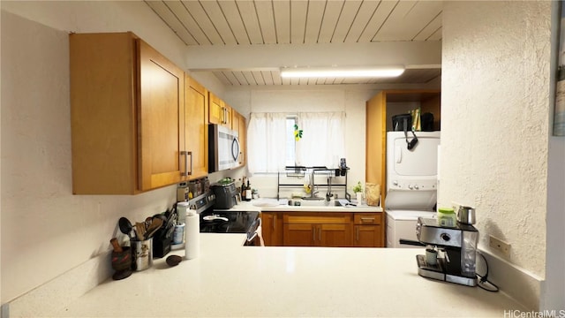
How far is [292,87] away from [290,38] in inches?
55.5

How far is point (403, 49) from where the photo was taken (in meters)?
2.13

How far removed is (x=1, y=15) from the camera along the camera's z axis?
800mm

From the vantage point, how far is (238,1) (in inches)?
61.6

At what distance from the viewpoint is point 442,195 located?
1493mm

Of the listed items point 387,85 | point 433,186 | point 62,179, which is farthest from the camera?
point 387,85

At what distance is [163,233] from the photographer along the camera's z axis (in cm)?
146

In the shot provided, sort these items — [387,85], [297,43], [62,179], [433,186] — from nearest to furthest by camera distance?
[62,179]
[297,43]
[433,186]
[387,85]

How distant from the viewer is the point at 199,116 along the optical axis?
173cm

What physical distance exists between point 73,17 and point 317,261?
68.5 inches

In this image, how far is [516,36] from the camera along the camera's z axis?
1.00 metres

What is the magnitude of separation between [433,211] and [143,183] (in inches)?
125

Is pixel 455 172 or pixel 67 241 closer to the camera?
pixel 67 241

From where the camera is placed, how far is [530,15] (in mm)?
946

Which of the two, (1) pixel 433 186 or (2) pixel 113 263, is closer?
(2) pixel 113 263

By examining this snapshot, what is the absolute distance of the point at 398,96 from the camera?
122 inches

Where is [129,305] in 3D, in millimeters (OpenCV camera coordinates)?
(-650, 620, 975)

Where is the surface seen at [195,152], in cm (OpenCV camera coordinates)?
(-61, -5, 162)

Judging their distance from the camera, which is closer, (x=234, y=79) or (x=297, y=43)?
(x=297, y=43)

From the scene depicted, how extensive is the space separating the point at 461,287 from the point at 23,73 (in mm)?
2073

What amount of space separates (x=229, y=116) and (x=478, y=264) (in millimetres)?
2361

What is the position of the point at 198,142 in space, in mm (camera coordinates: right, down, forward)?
(-622, -121, 1694)

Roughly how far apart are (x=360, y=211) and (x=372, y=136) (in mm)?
1054
